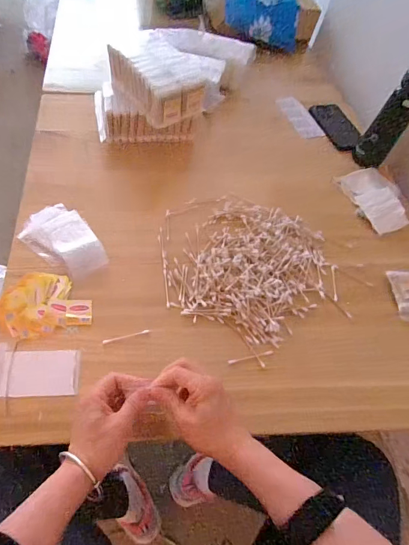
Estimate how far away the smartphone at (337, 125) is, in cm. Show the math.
Edge pixels: (313, 105), (351, 152)
Real size across the view ≈ 13.4 cm
Size in the image = sqrt((351 - 313)^2 + (152 - 105)^2) = 60 px
Focal length ≈ 360 px
Depth = focal length * real size / size in the image = 360 * 13.4 / 60 = 80.4 cm
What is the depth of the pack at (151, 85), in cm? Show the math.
Edge pixels: (110, 80), (207, 80)
Real size across the view ≈ 18.5 cm
Size in the image = 207 - 110 = 97 px
Depth = focal length * real size / size in the image = 360 * 18.5 / 97 = 68.7 cm
